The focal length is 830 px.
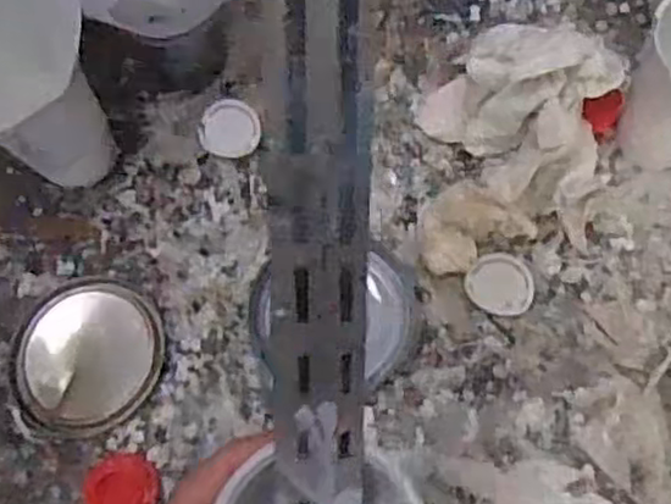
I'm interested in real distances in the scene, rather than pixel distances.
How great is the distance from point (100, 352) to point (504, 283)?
0.270 m

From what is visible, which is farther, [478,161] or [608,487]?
[478,161]

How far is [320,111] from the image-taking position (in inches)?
9.30

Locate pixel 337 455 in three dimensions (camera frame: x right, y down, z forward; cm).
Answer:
(0.1, 7.1, 31.1)

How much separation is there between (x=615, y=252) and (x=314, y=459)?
34.2cm

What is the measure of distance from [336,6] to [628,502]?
0.431m

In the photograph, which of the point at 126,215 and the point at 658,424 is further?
the point at 126,215

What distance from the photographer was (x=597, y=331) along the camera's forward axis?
0.559 metres

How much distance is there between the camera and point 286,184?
248 millimetres

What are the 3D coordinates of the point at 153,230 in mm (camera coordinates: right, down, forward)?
(-128, -18, 600)

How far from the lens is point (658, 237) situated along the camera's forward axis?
0.578 metres

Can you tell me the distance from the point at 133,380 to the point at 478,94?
0.302 metres

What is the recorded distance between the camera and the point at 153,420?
563 millimetres

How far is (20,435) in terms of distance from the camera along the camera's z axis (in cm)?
55.7

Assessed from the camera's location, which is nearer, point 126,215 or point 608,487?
point 608,487

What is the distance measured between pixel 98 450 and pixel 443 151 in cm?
30.4

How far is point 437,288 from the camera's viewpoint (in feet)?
1.861

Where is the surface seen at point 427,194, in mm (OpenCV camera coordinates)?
(67, -42, 592)

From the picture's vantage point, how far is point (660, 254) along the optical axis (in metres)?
0.575

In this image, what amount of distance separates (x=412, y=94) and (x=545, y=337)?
7.86 inches

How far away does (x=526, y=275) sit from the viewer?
55.7 cm
